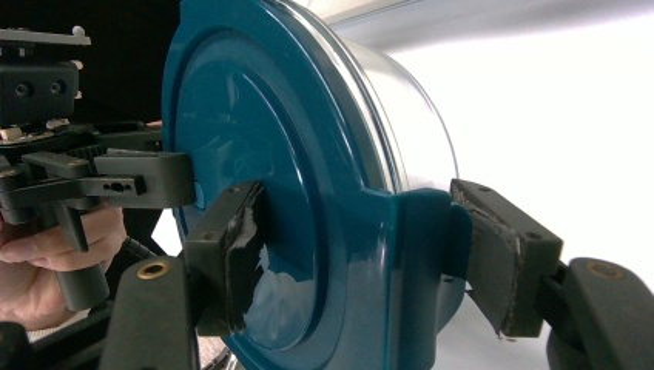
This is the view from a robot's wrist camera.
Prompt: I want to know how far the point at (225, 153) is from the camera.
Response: 130 millimetres

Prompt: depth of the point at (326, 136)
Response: 77 millimetres

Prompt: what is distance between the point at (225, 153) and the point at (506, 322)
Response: 106 millimetres

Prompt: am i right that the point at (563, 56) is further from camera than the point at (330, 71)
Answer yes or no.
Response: yes

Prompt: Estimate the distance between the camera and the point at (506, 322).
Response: 71 millimetres

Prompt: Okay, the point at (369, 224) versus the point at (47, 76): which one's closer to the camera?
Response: the point at (369, 224)

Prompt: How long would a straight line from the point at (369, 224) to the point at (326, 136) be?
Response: 22 millimetres

